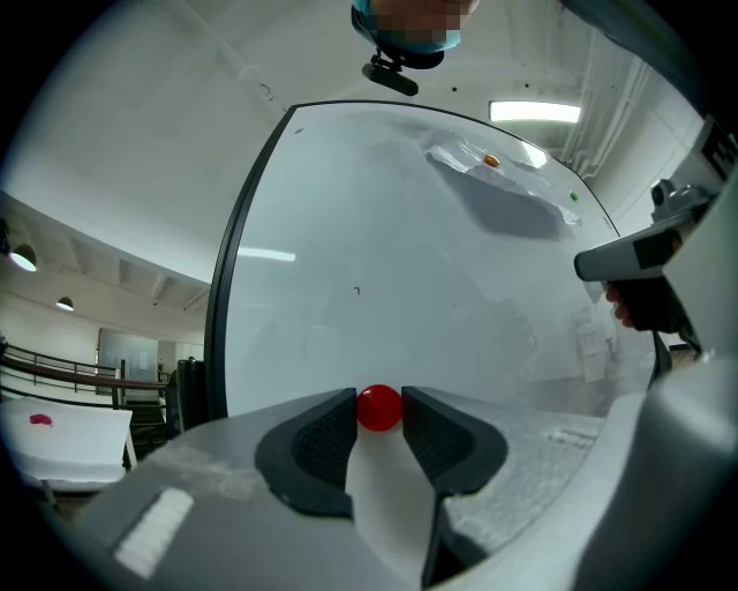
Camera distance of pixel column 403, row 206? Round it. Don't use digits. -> sixteen centimetres
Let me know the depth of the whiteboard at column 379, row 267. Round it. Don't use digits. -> fourteen centimetres
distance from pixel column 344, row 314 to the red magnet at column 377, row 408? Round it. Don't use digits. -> seven centimetres
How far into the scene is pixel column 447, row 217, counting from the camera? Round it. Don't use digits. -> sixteen centimetres
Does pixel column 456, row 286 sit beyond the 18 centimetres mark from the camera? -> nope
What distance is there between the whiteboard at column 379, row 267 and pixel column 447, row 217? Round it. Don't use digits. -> ten centimetres
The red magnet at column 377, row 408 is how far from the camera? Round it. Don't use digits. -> ten centimetres
